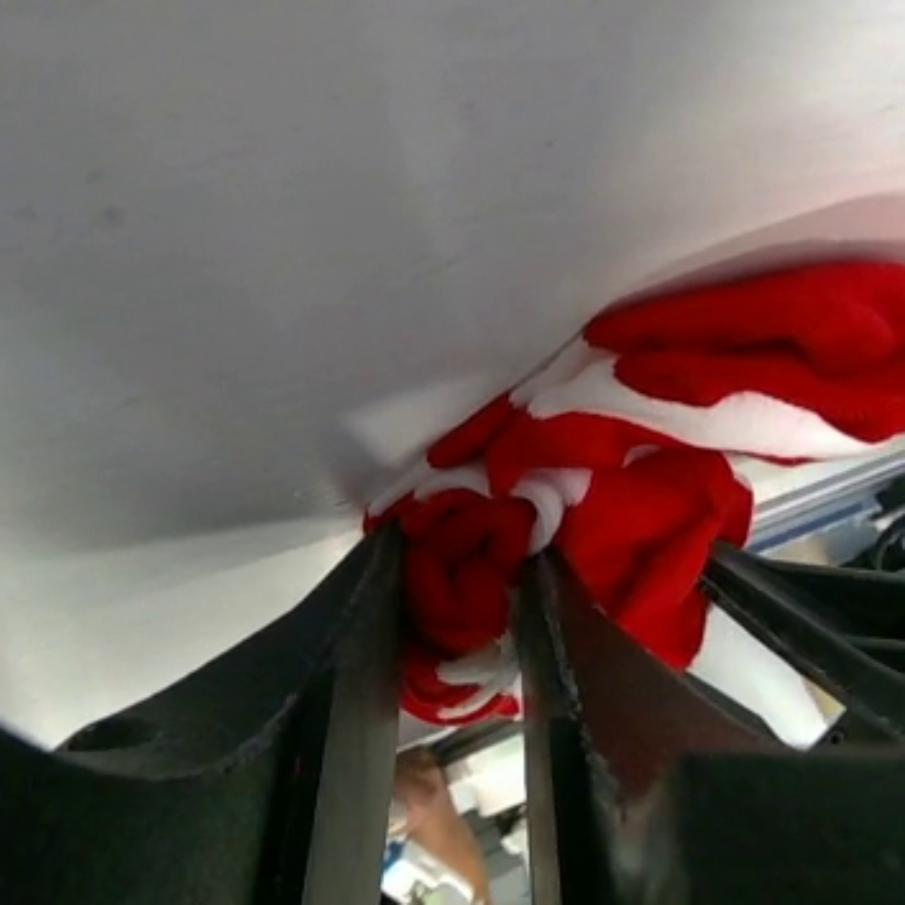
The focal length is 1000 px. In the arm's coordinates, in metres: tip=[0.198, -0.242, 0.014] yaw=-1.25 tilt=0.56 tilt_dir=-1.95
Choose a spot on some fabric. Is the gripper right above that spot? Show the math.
Fabric: pixel (596, 464)
Going straight down, the gripper lands at: (465, 552)
Gap right in the picture: about 0.021 m
Gap up in the picture: about 0.017 m
Picture right, in the arm's axes = (cos(yaw), sin(yaw)) = (cos(-1.25), sin(-1.25)) = (0.315, -0.949)
Picture up, in the arm's axes = (-sin(yaw), cos(yaw)) = (0.949, 0.315)
Move = gap right * picture right + gap up * picture up = 0.021 * (0.315, -0.949) + 0.017 * (0.949, 0.315) = (0.023, -0.015) m
New position = tip + move = (0.198, -0.242) + (0.023, -0.015) = (0.221, -0.257) m
Length of the move = sqrt(0.023^2 + (-0.015)^2) = 0.027 m
Lined up (within 0.02 m)? 0.027 >= 0.02, so no
